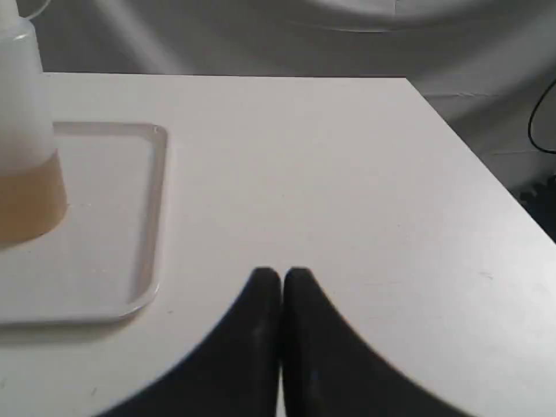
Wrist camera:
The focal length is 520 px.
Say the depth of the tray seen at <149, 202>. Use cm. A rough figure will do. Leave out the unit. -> 41
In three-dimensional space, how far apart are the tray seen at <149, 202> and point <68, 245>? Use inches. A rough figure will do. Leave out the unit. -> 3
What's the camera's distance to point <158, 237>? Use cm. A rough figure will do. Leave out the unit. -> 37
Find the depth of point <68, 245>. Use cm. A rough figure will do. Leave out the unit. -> 35
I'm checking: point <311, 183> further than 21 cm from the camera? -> Yes.
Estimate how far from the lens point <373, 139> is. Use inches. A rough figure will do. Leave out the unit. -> 21
